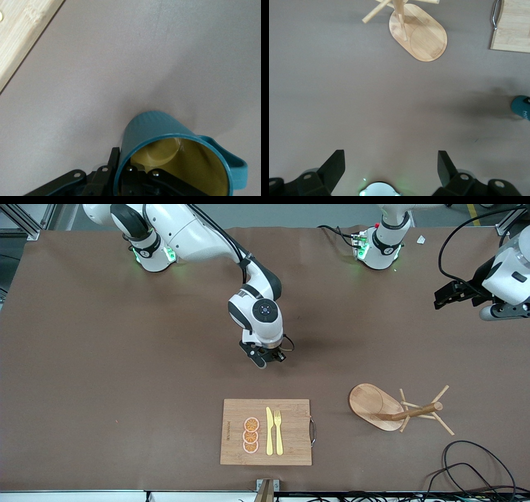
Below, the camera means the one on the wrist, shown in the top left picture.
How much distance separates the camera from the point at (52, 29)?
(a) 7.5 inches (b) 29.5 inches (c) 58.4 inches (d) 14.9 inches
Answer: a
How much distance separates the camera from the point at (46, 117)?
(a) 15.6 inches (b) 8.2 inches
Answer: b
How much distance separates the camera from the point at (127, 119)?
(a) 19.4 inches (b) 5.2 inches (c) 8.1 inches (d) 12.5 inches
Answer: c
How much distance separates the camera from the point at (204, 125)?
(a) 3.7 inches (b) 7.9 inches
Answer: b
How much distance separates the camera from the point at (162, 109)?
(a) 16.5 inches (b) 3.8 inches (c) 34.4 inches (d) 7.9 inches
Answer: d
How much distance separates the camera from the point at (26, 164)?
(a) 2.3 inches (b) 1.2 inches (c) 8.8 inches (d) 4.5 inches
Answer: c
